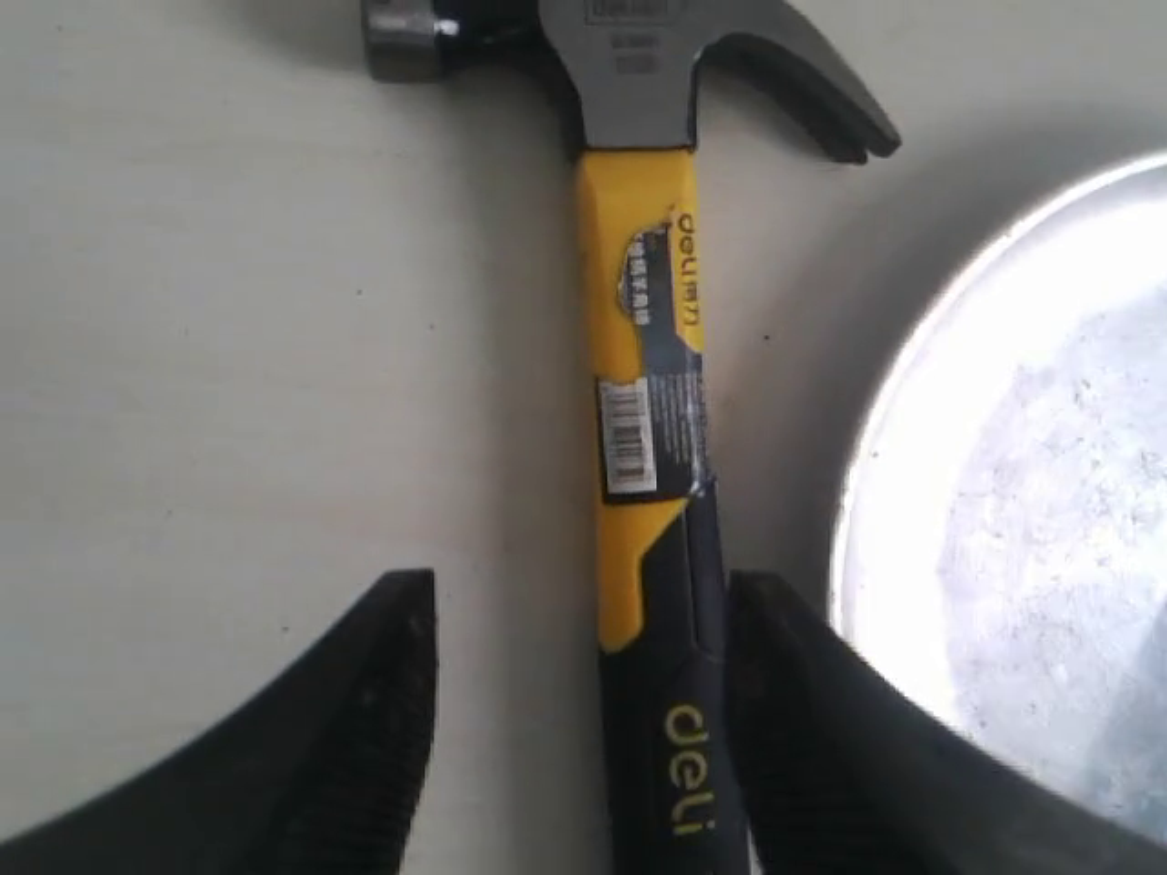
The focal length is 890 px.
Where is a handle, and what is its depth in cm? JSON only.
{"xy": [675, 802], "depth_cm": 18.4}
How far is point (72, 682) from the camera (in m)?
0.187
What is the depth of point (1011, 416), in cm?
21.3
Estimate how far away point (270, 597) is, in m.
0.192
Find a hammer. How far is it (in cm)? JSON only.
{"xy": [617, 62], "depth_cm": 17.4}
